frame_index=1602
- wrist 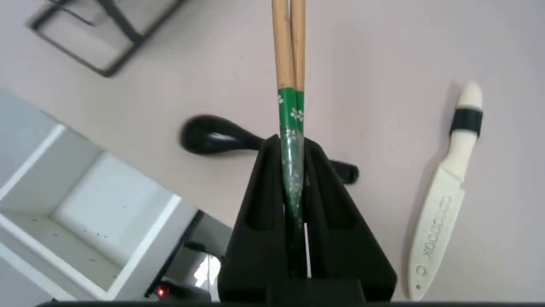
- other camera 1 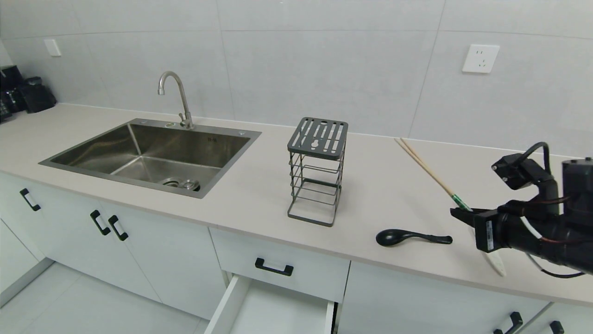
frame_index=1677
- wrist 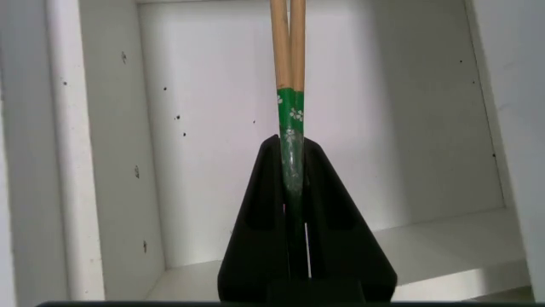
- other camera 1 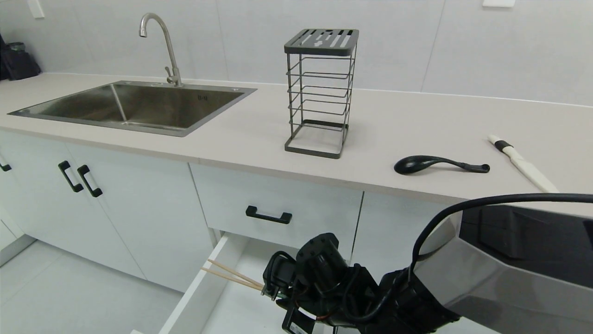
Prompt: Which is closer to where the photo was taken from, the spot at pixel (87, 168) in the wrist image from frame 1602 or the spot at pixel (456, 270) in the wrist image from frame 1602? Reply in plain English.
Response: Pretty sure it's the spot at pixel (456, 270) in the wrist image from frame 1602.

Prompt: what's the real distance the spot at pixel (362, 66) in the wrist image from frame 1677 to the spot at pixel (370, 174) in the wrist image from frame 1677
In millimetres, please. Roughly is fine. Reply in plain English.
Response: approx 125mm

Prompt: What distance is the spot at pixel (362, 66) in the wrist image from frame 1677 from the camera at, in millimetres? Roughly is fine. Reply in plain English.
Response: Roughly 318mm from the viewpoint.

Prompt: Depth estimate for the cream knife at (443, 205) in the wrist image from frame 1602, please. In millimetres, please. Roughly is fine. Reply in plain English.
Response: Depth: 237mm.

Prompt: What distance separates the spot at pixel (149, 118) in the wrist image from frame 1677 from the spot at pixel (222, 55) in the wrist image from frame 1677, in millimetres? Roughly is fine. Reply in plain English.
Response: ~104mm

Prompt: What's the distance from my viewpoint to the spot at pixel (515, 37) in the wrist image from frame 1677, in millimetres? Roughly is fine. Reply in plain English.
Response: It's about 123mm away.

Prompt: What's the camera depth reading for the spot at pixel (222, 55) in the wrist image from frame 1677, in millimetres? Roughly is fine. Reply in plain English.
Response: Estimated at 304mm.

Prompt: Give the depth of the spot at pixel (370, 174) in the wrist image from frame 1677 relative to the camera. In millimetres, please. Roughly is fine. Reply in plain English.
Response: Maybe 311mm.

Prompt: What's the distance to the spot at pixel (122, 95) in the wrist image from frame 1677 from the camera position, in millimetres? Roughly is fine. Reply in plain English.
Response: About 215mm.

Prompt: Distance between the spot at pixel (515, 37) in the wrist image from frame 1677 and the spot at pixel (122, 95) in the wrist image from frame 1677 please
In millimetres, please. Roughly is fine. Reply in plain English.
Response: Straight line: 243mm.

